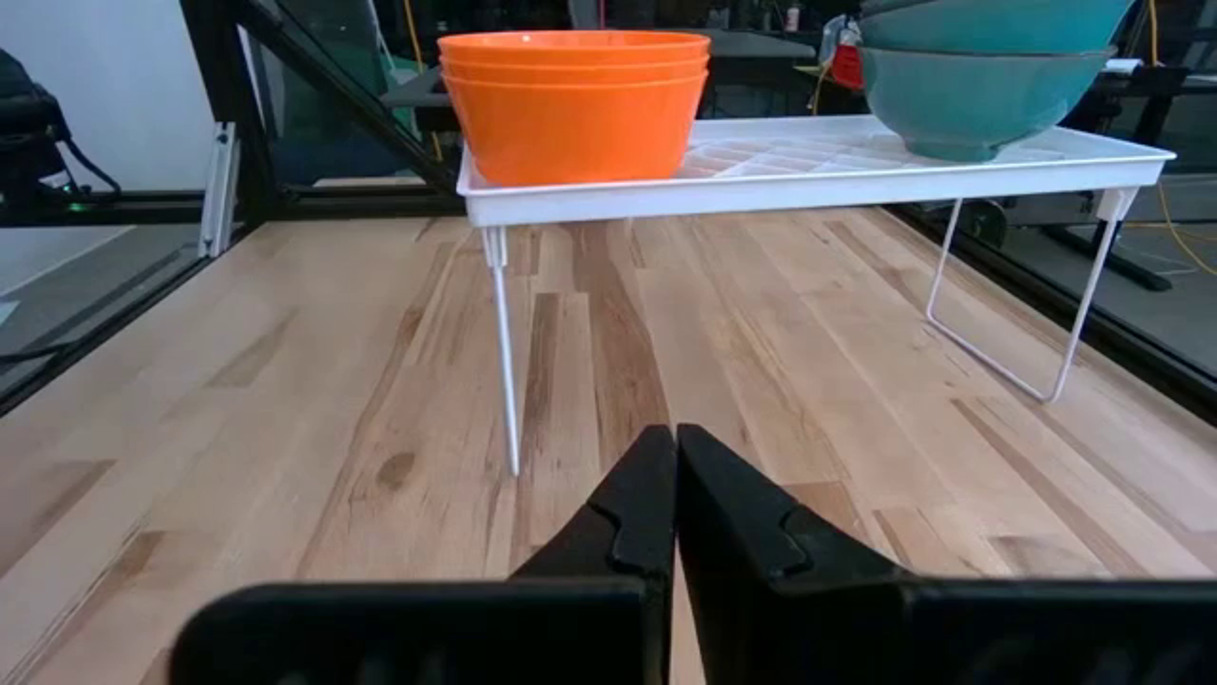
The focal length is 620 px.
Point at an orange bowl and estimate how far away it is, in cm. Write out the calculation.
Position in the image: (552, 134)
Edge pixels: (463, 130), (689, 128)
Size in pixels = √((689 - 463)² + (130 - 128)²) = 226 px
Physical size ≈ 10.2 cm
Depth = focal length · physical size / size in pixels = 620 · 10.2 / 226 = 28.0 cm
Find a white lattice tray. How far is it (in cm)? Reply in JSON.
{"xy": [784, 181], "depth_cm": 26.9}
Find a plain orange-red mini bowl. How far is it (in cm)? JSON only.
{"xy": [598, 75], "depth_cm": 24.8}
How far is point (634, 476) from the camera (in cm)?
8.1
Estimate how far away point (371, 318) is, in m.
0.492
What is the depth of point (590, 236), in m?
0.652
